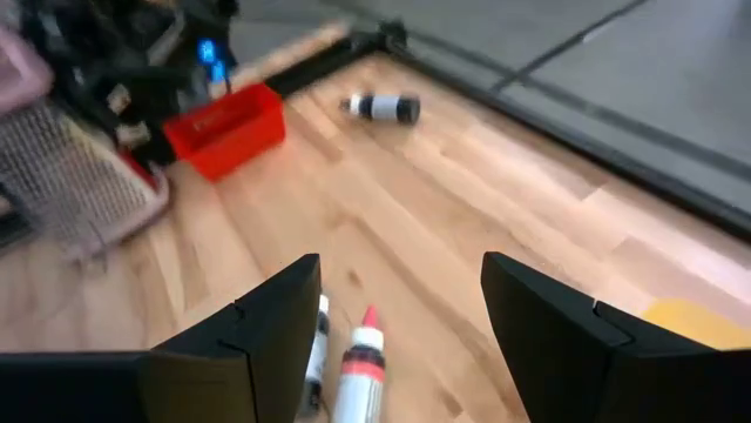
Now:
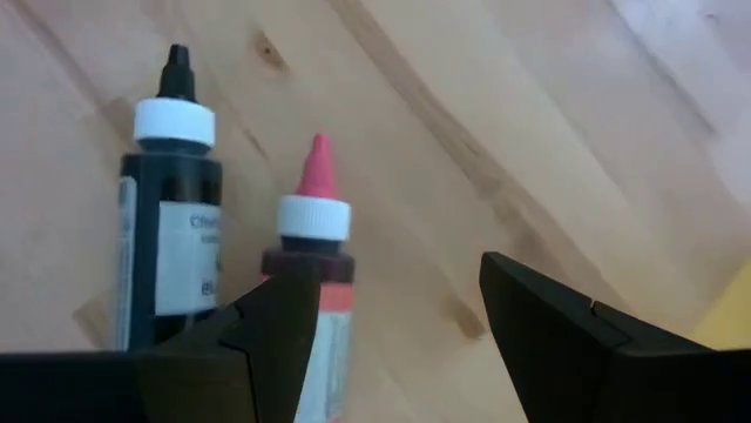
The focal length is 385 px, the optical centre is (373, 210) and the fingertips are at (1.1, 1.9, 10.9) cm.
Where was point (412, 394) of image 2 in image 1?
out of view
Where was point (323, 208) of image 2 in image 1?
[370, 333]
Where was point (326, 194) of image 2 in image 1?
[373, 328]
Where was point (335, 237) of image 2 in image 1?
[376, 348]
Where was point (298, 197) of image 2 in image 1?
[360, 328]
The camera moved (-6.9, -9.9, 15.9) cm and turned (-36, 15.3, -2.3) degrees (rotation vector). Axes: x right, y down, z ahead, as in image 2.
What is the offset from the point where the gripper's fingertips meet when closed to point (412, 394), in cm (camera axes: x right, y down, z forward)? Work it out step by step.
Same point in image 1: out of view, so can't triangulate
Depth ≈ 16.2 cm
Right of the camera = (x - centre x) * depth / focal length = (412 - 373) * 16.2 / 385 = 1.6 cm
Down from the camera = (y - centre y) * depth / focal length = (394 - 210) * 16.2 / 385 = 7.7 cm
Offset = (right, down, depth) - fingertips = (1.6, 7.7, 16.2) - (1.1, 1.9, 10.9) = (0.5, 5.8, 5.3) cm
Is that point where the fingertips would close? no
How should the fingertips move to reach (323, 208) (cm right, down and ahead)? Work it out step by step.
Same point in image 1: (370, 333)
Lens distortion: small
Without the rotation = (370, 333) rotated by (36, -15.3, 2.3) degrees = (261, 79)
Parallax in y = 79 - 208 = -129 px
Pixels from centre = 79 - 210 = -131 px
Depth = (focal length * move down - pixels from centre * move ahead) / parallax = (385 * (-9.9) - (-131) * 15.9) / (-129) = (-3811.5 - (-2082.9)) / (-129) = -1728.6 / (-129) = 13.4 cm
Right of the camera = (x - centre x) * depth / focal length = (323 - 373) * 13.4 / 385 = -1.7 cm
Down from the camera = (y - centre y) * depth / focal length = (208 - 210) * 13.4 / 385 = -0.1 cm
Offset = (right, down, depth) - fingertips = (-1.7, -0.1, 13.4) - (1.1, 1.9, 10.9) = (-2.8, -2.0, 2.5) cm
Is that point where the fingertips would close? no
